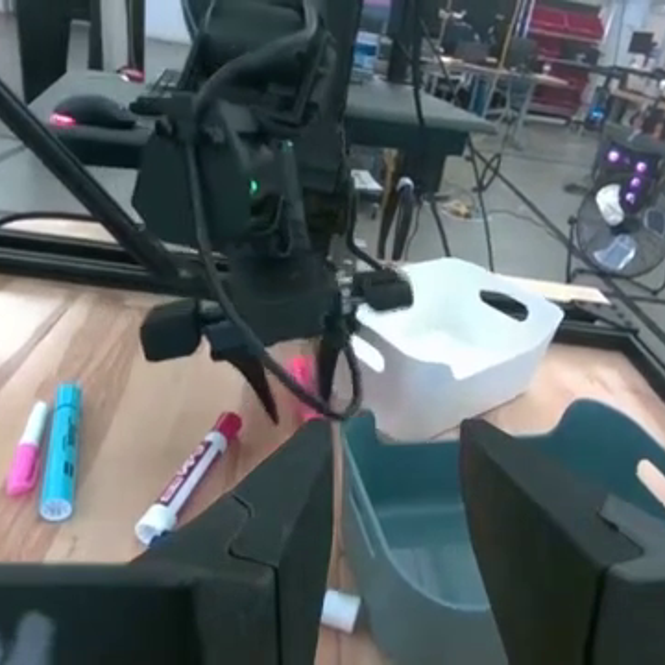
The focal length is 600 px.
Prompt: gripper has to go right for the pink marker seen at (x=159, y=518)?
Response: no

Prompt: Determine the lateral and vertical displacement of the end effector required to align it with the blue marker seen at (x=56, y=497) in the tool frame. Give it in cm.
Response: 17.8 cm to the left; 15.7 cm down

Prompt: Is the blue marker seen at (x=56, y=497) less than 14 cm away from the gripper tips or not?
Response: no

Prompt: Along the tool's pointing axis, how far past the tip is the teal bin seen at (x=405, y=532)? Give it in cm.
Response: approx. 21.5 cm

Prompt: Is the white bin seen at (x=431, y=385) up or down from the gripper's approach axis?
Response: down

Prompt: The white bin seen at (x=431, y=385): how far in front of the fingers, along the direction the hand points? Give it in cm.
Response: approx. 29.6 cm

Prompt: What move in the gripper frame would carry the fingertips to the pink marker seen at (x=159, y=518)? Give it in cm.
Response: 11.4 cm to the left; 16.3 cm down; 18.9 cm forward

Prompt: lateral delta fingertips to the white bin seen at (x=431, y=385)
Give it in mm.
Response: 55 mm to the right

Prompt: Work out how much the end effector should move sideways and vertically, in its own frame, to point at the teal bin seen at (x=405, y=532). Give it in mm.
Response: 31 mm to the right; 194 mm down

